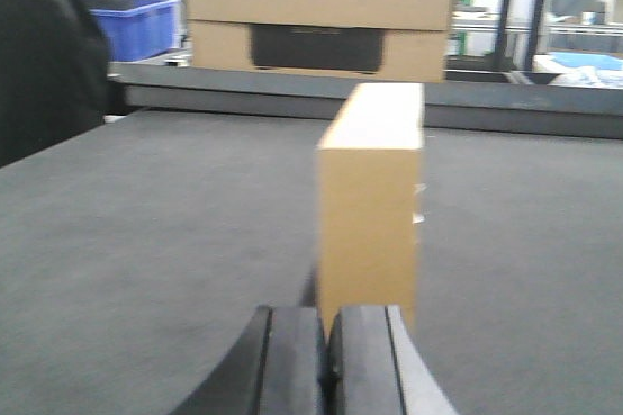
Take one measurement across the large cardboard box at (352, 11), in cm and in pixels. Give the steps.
Actual size: about 43.7 cm
Edge pixels: (187, 5), (450, 15)
Apparent size = sqrt((450 - 187)^2 + (15 - 5)^2) = 263 px
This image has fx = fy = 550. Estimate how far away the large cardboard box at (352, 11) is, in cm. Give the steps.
Depth = focal length * actual size / apparent size = 550 * 43.7 / 263 = 91.4 cm
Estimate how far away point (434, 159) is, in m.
0.783
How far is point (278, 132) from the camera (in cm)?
89.1
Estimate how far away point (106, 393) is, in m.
0.324
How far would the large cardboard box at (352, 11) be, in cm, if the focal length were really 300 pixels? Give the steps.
Depth = focal length * actual size / apparent size = 300 * 43.7 / 263 = 49.8 cm
